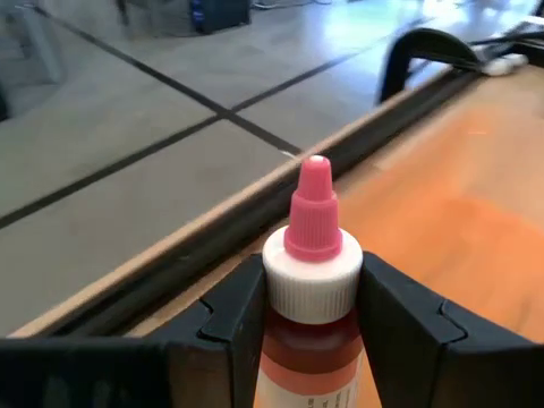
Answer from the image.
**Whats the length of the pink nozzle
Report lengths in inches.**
1.0 inches

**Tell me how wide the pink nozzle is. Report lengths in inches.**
0.4 inches

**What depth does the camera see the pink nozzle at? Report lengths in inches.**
3.5 inches

